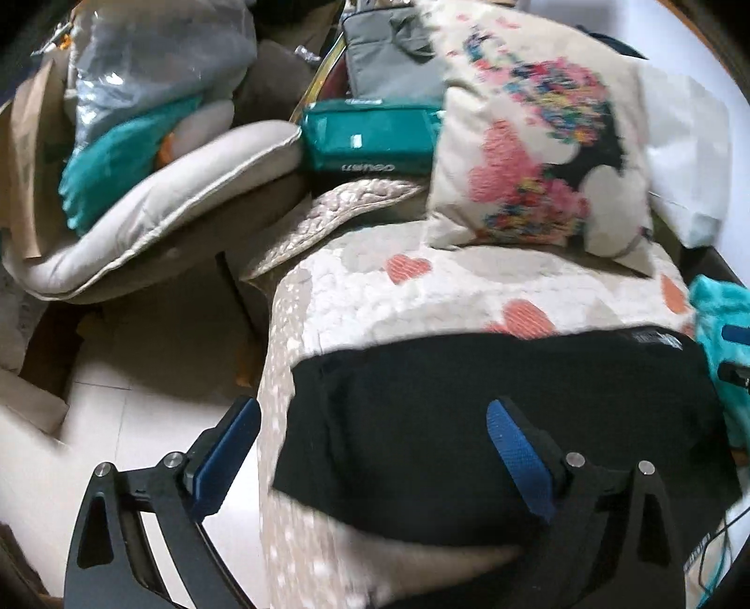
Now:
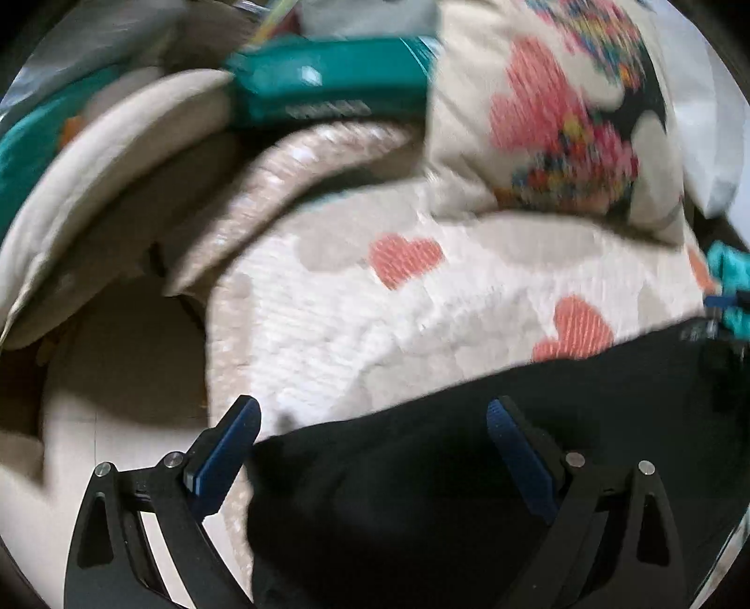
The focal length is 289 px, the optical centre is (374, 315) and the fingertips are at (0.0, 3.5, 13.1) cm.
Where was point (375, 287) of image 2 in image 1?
[387, 283]
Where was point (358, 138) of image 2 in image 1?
[385, 187]
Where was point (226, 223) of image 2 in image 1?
[295, 235]
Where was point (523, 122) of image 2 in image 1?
[491, 182]
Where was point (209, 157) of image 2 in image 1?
[284, 190]
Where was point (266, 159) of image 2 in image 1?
[321, 196]
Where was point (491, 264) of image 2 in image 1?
[463, 276]
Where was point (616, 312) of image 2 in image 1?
[560, 314]
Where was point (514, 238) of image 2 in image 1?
[482, 261]
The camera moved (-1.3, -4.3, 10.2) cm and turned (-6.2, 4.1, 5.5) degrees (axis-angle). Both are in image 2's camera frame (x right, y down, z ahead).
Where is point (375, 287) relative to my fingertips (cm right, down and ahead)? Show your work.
Match in image 1: (387, 283)
Lens distortion: small
Corrected for the turn = (387, 283) rotated by (6.2, -4.1, -5.5) degrees = (362, 251)
Disparity in y = 251 - 287 = -36 px
Pixels from centre = 251 - 315 = -64 px
Depth = (focal length * move down - pixels from centre * move ahead) / disparity = (289 * (-4.3) - (-64) * 10.2) / (-36) = (-1242.7 - (-652.8)) / (-36) = -589.9 / (-36) = 16.4 cm
Right of the camera = (x - centre x) * depth / focal length = (375 - 374) * 16.4 / 289 = 0.1 cm
Down from the camera = (y - centre y) * depth / focal length = (287 - 315) * 16.4 / 289 = -1.6 cm
From the fingertips = (right, down, depth) - fingertips = (0.1, -1.6, 16.4) - (0.0, 3.5, 13.1) = (0.1, -5.1, 3.3) cm
Between the fingers? no
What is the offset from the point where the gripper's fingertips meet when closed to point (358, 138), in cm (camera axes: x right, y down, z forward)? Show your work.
Match in image 1: (385, 187)
Lens distortion: too large to triangulate
Depth by eye: about 19.3 cm
Right of the camera: about -1.2 cm
Down from the camera: about -13.7 cm
From the fingertips = (right, down, depth) - fingertips = (-1.2, -13.7, 19.3) - (0.0, 3.5, 13.1) = (-1.2, -17.2, 6.2) cm
Between the fingers? no
